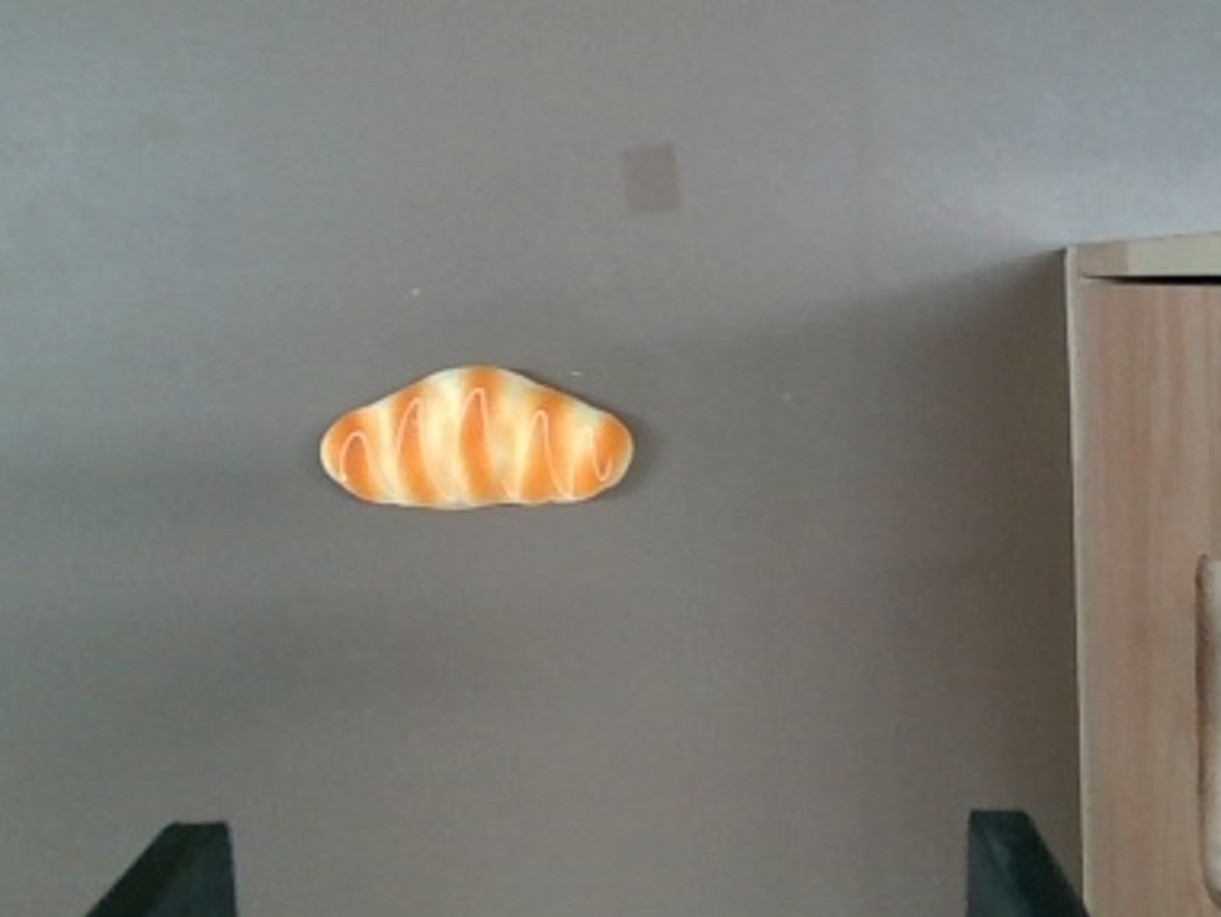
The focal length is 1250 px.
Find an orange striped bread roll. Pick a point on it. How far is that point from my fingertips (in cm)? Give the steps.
Where the fingertips would meet: pixel (595, 780), depth ~ 16.3 cm
Orange striped bread roll: pixel (472, 434), depth ~ 53.3 cm
Ahead = object depth - fingertip depth = 53.3 - 16.3 = 37.0 cm
Right of the fingertips ~ -8.0 cm
Down from the fingertips ~ -3.0 cm
Straight-line distance = sqrt(ahead**2 + right**2 + down**2) = sqrt(37.0**2 + (-8.0)**2 + (-3.0)**2) = 38.0 cm
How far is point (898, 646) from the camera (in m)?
0.575
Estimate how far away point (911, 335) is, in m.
0.564
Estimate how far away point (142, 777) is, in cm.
58.5
